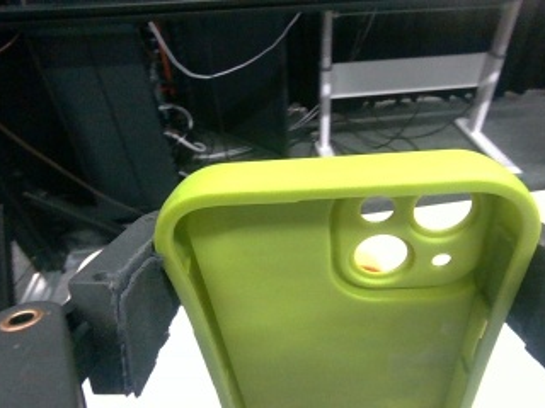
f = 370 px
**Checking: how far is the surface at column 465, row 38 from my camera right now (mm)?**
1742 millimeters

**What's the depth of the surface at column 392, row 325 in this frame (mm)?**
92 millimeters

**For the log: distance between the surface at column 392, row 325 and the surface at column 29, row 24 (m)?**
0.932 meters

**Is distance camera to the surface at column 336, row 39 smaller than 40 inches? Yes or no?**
no

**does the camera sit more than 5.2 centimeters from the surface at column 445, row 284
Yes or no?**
yes

